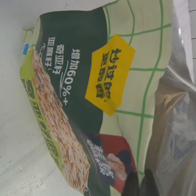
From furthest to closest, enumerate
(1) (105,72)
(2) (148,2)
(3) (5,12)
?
(3) (5,12) → (1) (105,72) → (2) (148,2)

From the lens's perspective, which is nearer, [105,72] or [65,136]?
[105,72]

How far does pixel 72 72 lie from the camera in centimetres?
12.7

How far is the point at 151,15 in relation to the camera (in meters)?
0.080

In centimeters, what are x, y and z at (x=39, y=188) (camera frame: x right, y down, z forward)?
(-7.5, 11.2, 28.1)

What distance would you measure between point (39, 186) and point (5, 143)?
7.6cm

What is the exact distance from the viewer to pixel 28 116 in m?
0.261

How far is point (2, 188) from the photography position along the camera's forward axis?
0.257 m

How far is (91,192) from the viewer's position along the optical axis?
0.144 m

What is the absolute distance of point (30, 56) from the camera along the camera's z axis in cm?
19.7

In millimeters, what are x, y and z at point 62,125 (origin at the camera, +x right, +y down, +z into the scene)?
(-26, 19, 156)

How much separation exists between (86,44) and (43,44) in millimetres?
53

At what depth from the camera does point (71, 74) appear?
0.420 feet

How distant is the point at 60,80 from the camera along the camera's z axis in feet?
0.452

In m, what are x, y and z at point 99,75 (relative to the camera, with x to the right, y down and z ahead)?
(0.002, -0.013, 0.106)

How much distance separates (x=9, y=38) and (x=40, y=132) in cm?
12.1

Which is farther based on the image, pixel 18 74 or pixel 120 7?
pixel 18 74

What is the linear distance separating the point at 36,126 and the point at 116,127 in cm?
19.5

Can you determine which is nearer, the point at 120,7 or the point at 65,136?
the point at 120,7

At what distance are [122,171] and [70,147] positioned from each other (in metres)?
0.068

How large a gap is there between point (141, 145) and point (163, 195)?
0.179ft

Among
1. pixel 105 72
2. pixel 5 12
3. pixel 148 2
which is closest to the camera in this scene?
pixel 148 2

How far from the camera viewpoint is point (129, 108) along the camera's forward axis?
88 millimetres
